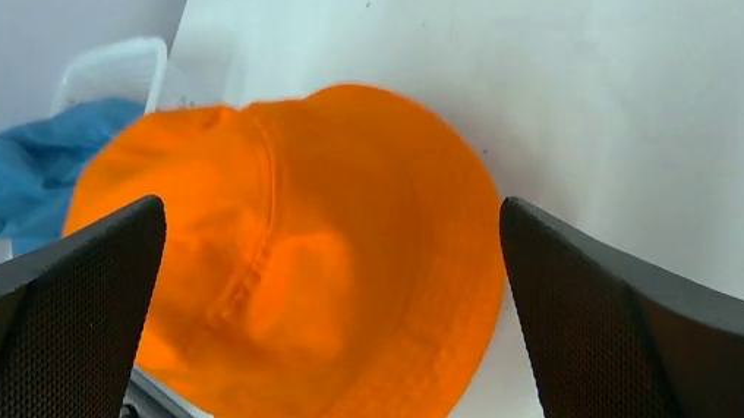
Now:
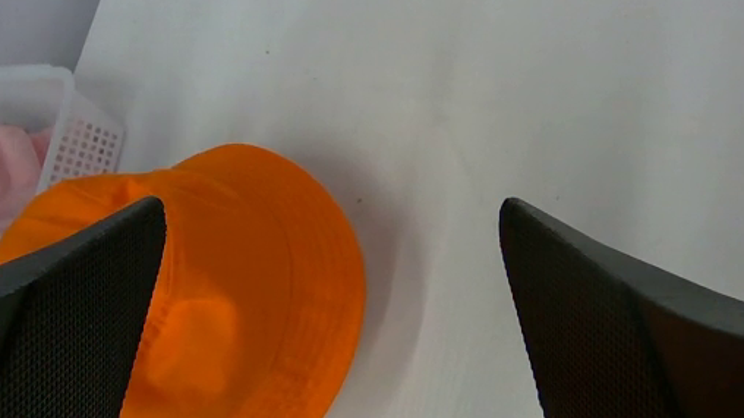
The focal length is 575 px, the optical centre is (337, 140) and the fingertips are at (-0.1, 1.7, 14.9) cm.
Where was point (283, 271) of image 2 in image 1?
[406, 210]
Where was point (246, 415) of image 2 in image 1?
[367, 388]
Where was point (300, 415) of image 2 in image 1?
[433, 391]
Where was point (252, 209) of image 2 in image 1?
[365, 138]
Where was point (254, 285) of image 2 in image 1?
[372, 223]
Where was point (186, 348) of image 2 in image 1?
[293, 298]
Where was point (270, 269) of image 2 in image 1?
[390, 206]
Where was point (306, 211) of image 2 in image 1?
[430, 145]
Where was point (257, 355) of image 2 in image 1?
[377, 312]
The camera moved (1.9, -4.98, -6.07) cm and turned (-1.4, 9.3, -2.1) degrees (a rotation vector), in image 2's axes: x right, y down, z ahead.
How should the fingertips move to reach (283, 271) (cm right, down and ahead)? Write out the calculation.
Same point in image 1: (406, 210)
Lens distortion: small
Corrected for the turn = (406, 210) rotated by (1.4, -9.3, 2.1) degrees = (310, 196)
Shift in y = 196 - 271 = -75 px
Pixels from centre = 196 - 140 = 56 px
Depth = (focal length * move down - pixels from centre * move ahead) / shift = (575 * (-4.98) - 56 * (-6.07)) / (-75) = (-2863.5 - (-339.92)) / (-75) = -2523.58 / (-75) = 33.6 cm
Right of the camera = (x - centre x) * depth / focal length = (283 - 337) * 33.6 / 575 = -3.2 cm
Down from the camera = (y - centre y) * depth / focal length = (271 - 140) * 33.6 / 575 = 7.7 cm
Offset = (right, down, depth) - fingertips = (-3.2, 7.7, 33.6) - (-0.1, 1.7, 14.9) = (-3.1, 6.0, 18.7) cm
Between the fingers? no
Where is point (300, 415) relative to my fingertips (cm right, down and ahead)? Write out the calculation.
Same point in image 1: (433, 391)
Lens distortion: small
Corrected for the turn = (433, 391) rotated by (1.4, -9.3, 2.1) degrees = (330, 373)
Shift in y = 373 - 415 = -42 px
Pixels from centre = 373 - 140 = 233 px
Depth = (focal length * move down - pixels from centre * move ahead) / shift = (575 * (-4.98) - 233 * (-6.07)) / (-42) = (-2863.5 - (-1414.31)) / (-42) = -1449.19 / (-42) = 34.5 cm
Right of the camera ~ -2.2 cm
Down from the camera ~ 16.7 cm
Offset = (right, down, depth) - fingertips = (-2.2, 16.7, 34.5) - (-0.1, 1.7, 14.9) = (-2.1, 15.0, 19.6) cm
Between the fingers? no
